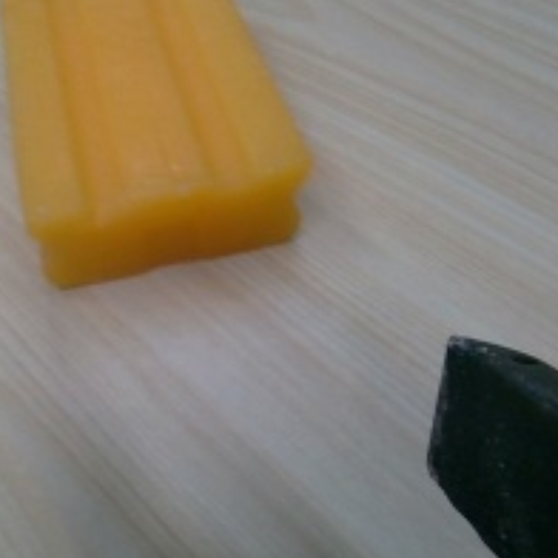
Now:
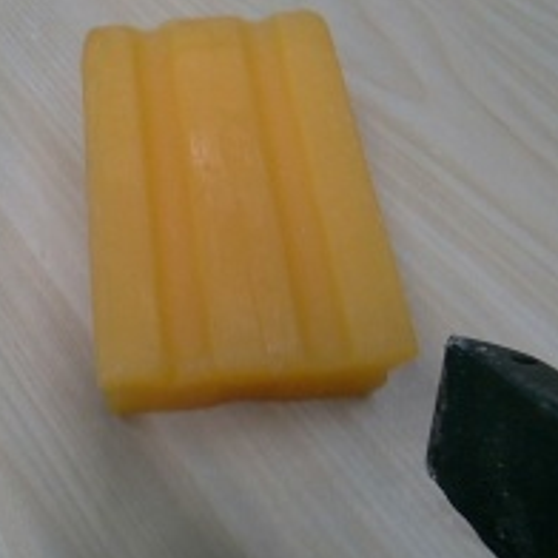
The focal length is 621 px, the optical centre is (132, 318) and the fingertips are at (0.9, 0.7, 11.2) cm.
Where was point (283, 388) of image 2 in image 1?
[204, 231]
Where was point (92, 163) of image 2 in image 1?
[11, 76]
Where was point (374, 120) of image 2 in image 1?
[271, 40]
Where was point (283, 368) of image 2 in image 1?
[191, 189]
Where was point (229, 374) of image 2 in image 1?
[143, 204]
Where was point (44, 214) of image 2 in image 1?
out of view
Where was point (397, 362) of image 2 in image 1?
[298, 179]
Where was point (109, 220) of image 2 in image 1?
[26, 107]
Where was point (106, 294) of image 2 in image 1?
[27, 160]
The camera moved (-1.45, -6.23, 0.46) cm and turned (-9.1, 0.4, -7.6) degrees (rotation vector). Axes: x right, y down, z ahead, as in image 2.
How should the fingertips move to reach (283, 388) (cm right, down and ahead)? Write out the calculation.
Same point in image 1: (204, 231)
Lens distortion: small
With the camera's turn undone = (204, 231) rotated by (9.1, -0.4, 7.6) degrees = (220, 138)
Disparity in y = 138 - 388 = -250 px
Pixels from centre = 138 - 318 = -180 px
Depth = (focal length * move down - pixels from centre * move ahead) / disparity = (621 * (-6.23) - (-180) * 0.46) / (-250) = (-3868.83 - (-82.8)) / (-250) = -3786.03 / (-250) = 15.1 cm
Right of the camera = (x - centre x) * depth / focal length = (283 - 132) * 15.1 / 621 = 3.7 cm
Down from the camera = (y - centre y) * depth / focal length = (388 - 318) * 15.1 / 621 = 1.7 cm
From the fingertips = (right, down, depth) - fingertips = (3.7, 1.7, 15.1) - (0.9, 0.7, 11.2) = (2.8, 1.0, 3.9) cm
Would closing now pinch that exact spot? no
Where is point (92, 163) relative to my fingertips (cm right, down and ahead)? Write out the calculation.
Same point in image 1: (11, 76)
Lens distortion: small
With the camera's turn undone = (11, 76) rotated by (9.1, -0.4, 7.6) degrees = (39, -62)
Disparity in y = -62 - 163 = -225 px
Pixels from centre = -62 - 318 = -380 px
Depth = (focal length * move down - pixels from centre * move ahead) / disparity = (621 * (-6.23) - (-380) * 0.46) / (-225) = (-3868.83 - (-174.8)) / (-225) = -3694.03 / (-225) = 16.4 cm
Right of the camera = (x - centre x) * depth / focal length = (92 - 132) * 16.4 / 621 = -1.1 cm
Down from the camera = (y - centre y) * depth / focal length = (163 - 318) * 16.4 / 621 = -4.1 cm
From the fingertips = (right, down, depth) - fingertips = (-1.1, -4.1, 16.4) - (0.9, 0.7, 11.2) = (-2.0, -4.8, 5.2) cm
Would closing now pinch that exact spot? no
